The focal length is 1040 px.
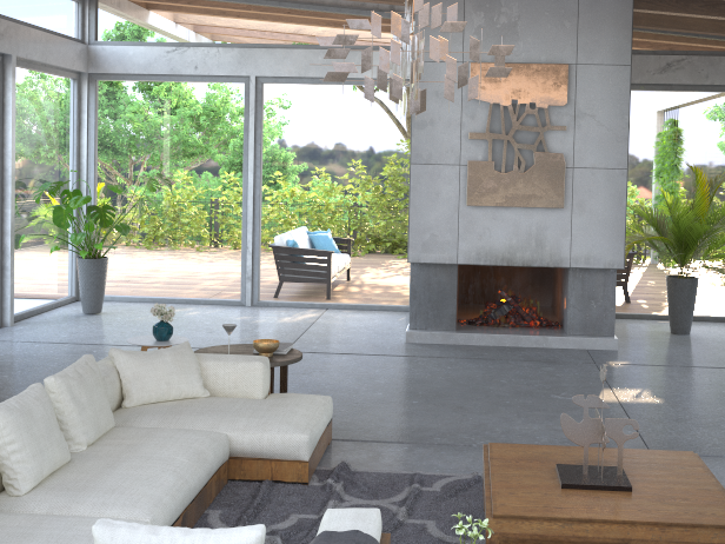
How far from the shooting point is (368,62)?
4.35m

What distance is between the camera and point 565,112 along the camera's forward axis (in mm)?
9662

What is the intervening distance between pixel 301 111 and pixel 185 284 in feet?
8.08

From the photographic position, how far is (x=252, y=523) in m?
5.01

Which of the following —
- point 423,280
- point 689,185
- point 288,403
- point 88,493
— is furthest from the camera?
point 689,185

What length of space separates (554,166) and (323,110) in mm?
3386

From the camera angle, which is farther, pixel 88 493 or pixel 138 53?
pixel 138 53

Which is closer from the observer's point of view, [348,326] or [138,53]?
[348,326]

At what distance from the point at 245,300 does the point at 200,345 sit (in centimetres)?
266

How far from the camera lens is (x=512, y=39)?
9.64 meters

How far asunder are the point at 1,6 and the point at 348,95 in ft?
12.7

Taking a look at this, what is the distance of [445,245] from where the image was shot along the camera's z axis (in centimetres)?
991

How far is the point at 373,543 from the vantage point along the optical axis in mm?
3369

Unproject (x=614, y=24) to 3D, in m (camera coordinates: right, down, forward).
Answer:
(2.35, -2.31, 9.53)

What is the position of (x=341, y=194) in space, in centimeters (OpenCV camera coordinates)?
(-24, -90, 1212)

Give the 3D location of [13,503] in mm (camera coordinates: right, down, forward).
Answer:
(-1419, 937, 4369)

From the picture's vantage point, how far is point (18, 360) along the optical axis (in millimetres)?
8819

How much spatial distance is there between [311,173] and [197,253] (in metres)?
1.65

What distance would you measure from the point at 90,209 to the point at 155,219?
172cm

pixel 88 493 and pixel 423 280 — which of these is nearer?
pixel 88 493

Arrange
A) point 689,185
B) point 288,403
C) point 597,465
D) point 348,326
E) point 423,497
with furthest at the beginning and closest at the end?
point 689,185, point 348,326, point 288,403, point 423,497, point 597,465

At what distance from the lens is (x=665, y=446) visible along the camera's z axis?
21.3 feet

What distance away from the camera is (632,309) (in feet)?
39.1
